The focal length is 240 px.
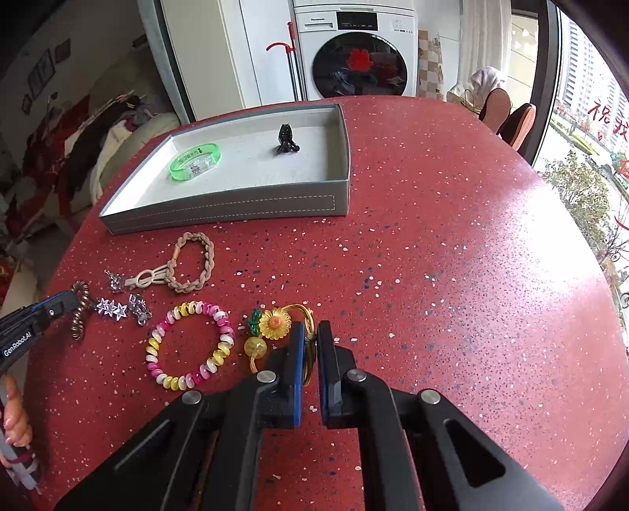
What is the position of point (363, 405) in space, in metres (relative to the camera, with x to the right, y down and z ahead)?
(0.016, 0.040, 0.061)

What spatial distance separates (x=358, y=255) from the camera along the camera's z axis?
0.568 feet

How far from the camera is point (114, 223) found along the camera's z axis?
211 mm

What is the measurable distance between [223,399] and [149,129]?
1150 millimetres

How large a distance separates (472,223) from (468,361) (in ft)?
0.409

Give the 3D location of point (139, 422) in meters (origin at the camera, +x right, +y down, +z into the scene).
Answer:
(-0.118, 0.108, 0.112)

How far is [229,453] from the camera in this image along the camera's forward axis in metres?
0.041

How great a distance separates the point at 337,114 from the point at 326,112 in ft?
0.052

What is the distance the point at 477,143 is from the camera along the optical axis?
26.8cm

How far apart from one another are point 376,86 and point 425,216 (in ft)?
3.946

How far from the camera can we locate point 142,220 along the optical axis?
207 millimetres

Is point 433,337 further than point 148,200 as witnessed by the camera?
No

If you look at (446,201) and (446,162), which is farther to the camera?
(446,162)

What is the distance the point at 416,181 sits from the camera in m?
0.218

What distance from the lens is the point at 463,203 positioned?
19.4cm

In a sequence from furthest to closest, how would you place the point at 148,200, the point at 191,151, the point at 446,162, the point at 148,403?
the point at 191,151
the point at 148,200
the point at 446,162
the point at 148,403

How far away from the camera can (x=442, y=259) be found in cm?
16.2
